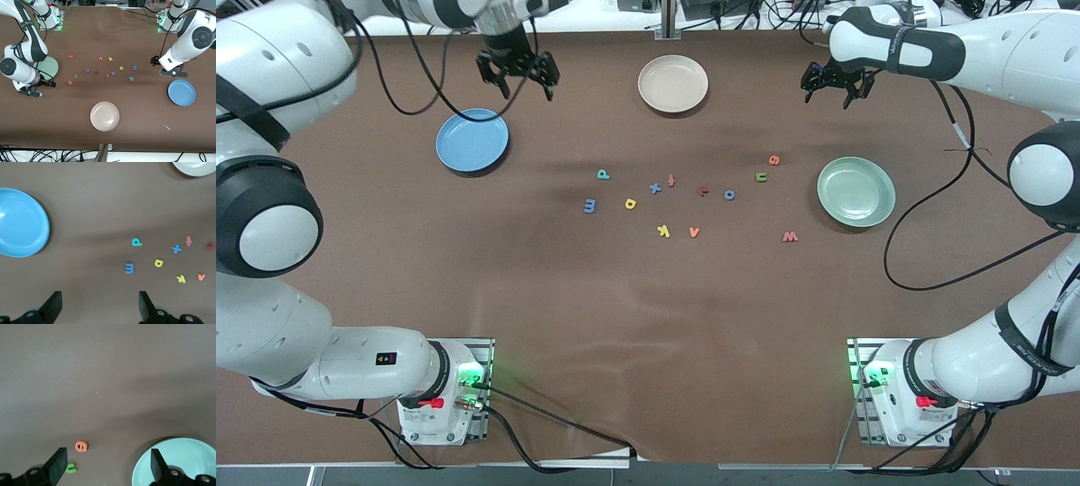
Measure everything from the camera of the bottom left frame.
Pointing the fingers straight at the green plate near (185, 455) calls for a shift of 0.15 metres to the right and 0.08 metres down.
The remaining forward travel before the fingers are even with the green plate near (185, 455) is 0.14 metres.
